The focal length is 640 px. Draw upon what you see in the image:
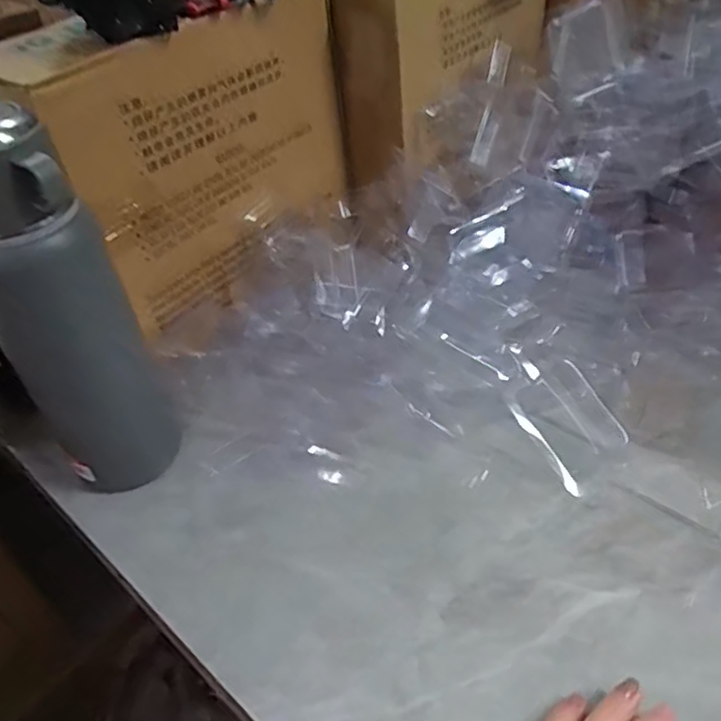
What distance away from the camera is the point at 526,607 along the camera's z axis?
40.1cm

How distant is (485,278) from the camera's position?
54.9 centimetres

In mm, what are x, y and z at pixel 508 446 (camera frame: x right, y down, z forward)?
(115, 66, 496)

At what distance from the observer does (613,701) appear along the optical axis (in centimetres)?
34.1

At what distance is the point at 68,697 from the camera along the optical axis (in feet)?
2.44

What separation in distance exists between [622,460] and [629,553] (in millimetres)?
75

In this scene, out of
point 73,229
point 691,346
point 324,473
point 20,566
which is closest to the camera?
point 73,229

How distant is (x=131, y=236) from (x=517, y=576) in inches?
14.56

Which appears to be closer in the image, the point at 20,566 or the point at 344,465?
the point at 344,465

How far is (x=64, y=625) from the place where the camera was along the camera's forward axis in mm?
714

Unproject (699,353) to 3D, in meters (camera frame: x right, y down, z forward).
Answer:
(0.294, -0.006, 0.543)

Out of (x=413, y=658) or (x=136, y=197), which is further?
(x=136, y=197)

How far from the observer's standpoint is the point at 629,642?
38.0cm

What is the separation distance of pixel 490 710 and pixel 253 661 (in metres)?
0.14

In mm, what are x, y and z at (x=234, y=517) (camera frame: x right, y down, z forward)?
(-91, 113, 476)

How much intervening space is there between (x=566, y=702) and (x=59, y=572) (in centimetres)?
53.6

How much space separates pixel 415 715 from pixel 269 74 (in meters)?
0.48

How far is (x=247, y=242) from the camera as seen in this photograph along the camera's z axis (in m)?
0.59

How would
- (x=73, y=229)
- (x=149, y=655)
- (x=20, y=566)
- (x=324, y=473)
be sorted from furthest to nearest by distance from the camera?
1. (x=149, y=655)
2. (x=20, y=566)
3. (x=324, y=473)
4. (x=73, y=229)

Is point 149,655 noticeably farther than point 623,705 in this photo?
Yes

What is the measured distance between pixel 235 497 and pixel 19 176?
0.858 feet

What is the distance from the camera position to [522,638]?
38.8 cm

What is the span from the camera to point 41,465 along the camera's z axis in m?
0.53
